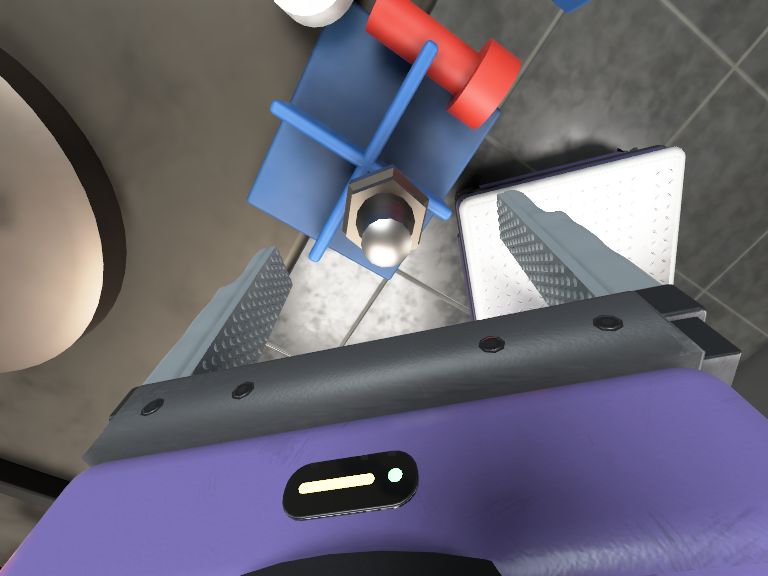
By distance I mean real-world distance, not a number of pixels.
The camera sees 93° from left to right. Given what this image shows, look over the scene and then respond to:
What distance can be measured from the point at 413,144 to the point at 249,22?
0.401 ft

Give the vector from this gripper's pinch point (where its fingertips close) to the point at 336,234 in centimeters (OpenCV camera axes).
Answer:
(-3.7, -1.6, 8.1)

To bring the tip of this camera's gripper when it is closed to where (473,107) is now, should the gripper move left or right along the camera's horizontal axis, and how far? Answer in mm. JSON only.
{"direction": "right", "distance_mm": 48}

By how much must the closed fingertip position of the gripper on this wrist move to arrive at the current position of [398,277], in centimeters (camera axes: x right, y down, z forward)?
(4.3, -1.0, 95.3)

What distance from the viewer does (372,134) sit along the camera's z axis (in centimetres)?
23.8

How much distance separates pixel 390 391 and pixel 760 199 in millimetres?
1488

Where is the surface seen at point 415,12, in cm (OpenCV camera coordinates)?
(1.6, -14.3, 18.8)

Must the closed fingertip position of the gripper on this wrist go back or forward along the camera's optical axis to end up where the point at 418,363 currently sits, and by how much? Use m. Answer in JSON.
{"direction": "back", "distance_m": 0.116}

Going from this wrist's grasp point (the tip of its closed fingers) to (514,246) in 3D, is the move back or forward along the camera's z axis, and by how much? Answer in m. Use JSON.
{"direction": "back", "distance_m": 0.026}

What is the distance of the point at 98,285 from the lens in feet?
0.860

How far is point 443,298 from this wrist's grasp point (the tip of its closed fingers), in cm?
100.5

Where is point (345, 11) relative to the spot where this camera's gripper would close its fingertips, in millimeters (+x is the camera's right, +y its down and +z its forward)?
(-24, -135, 24)

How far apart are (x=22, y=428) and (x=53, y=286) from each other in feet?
0.676

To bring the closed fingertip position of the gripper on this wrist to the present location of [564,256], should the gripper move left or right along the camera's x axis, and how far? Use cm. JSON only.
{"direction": "right", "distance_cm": 5.2}

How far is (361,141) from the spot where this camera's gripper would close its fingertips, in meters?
0.093

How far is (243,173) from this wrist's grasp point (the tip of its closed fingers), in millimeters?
137

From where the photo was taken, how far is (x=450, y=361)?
0.067 meters

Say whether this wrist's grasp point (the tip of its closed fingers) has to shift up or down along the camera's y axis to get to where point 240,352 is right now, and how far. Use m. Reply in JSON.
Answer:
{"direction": "down", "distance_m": 0.047}

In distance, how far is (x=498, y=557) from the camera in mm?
39

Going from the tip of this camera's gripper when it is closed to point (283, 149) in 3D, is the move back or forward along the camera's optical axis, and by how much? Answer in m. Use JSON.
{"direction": "forward", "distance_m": 0.057}
